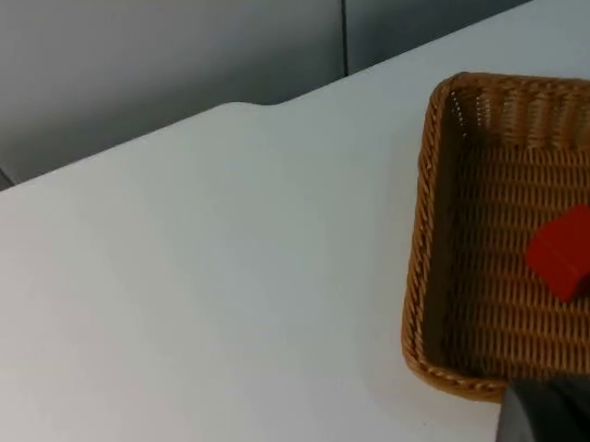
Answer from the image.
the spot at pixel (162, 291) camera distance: 23.3 inches.
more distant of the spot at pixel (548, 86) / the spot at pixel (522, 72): The spot at pixel (522, 72).
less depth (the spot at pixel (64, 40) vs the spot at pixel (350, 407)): The spot at pixel (350, 407).
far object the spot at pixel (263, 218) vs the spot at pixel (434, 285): The spot at pixel (263, 218).
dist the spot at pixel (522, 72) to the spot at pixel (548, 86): 4.2 inches.
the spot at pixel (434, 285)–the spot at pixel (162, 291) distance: 9.3 inches.
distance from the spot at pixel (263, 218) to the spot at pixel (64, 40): 9.5 inches.
